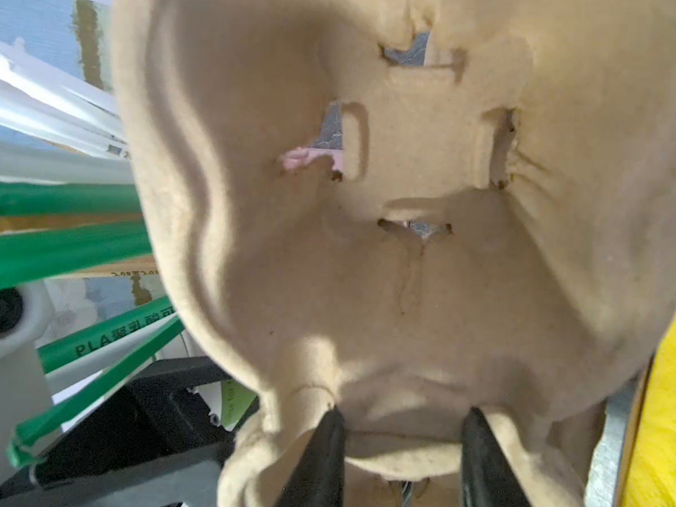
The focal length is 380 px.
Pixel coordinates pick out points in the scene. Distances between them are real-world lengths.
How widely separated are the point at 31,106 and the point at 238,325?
6.22 inches

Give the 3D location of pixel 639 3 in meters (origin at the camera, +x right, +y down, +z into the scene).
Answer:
(0.043, -0.034, 0.046)

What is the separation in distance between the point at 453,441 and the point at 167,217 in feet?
0.245

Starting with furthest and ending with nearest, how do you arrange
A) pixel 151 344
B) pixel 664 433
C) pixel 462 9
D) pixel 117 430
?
pixel 117 430, pixel 151 344, pixel 664 433, pixel 462 9

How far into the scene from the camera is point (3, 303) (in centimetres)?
17.0

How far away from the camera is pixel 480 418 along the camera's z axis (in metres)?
0.083

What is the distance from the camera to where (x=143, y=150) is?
0.069 metres

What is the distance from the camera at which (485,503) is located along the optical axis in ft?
0.218

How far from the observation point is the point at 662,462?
108mm

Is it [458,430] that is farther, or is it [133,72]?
[458,430]

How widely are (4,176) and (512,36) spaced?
0.130m

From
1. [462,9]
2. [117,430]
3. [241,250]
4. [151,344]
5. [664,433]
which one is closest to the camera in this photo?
[462,9]

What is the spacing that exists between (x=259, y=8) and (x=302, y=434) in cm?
8.7

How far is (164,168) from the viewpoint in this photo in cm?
7.1

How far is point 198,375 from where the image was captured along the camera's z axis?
20.1 centimetres

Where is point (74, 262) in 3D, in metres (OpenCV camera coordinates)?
(-0.072, 0.001, 0.121)

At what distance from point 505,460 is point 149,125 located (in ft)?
0.285

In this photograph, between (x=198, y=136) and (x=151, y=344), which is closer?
(x=198, y=136)

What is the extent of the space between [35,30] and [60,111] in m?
0.113

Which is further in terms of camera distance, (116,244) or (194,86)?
(116,244)

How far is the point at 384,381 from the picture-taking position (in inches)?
3.43

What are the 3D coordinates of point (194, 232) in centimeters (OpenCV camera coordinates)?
(-2.7, -0.4, 7.9)

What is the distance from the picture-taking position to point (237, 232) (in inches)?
3.22
